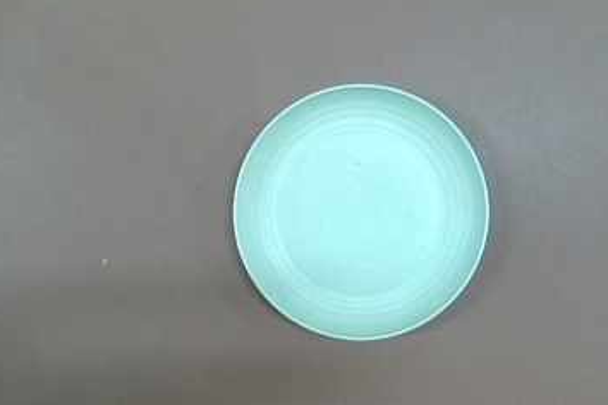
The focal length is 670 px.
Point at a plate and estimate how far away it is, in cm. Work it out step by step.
Location: (359, 203)
Opposite edges: (234, 211), (488, 211)
Size in pixels = 488 - 234 = 254 px
Physical size ≈ 22.5 cm
Distance = focal length · physical size / size in pixels = 670 · 22.5 / 254 = 59.4 cm
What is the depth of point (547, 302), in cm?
60.8
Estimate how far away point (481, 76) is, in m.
0.590
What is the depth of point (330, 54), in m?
0.593
